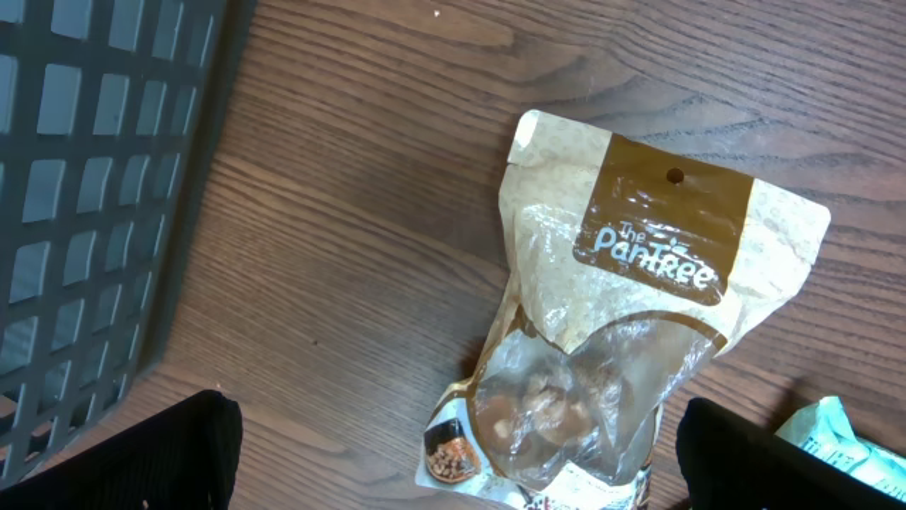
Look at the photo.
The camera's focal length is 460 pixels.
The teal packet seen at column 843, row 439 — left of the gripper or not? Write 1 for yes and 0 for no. 0
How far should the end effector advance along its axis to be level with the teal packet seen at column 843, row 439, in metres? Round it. 0.09
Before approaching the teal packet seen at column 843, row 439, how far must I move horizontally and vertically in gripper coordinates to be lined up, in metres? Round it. right: 0.19, down: 0.11
